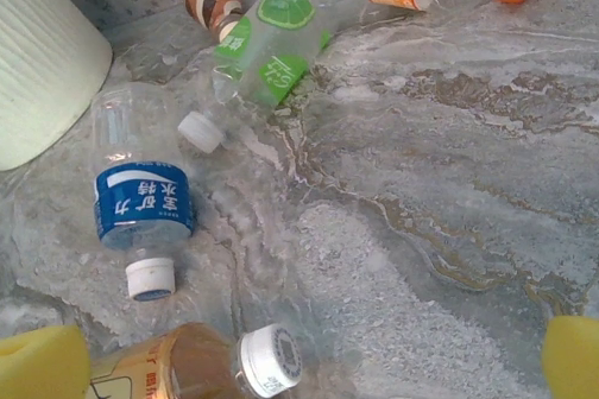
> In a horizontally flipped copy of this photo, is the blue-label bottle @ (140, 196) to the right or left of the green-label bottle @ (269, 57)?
right
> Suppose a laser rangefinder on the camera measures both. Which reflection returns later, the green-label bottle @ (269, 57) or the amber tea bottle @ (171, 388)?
the green-label bottle
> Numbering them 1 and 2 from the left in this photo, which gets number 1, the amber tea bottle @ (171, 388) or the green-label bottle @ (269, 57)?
the amber tea bottle
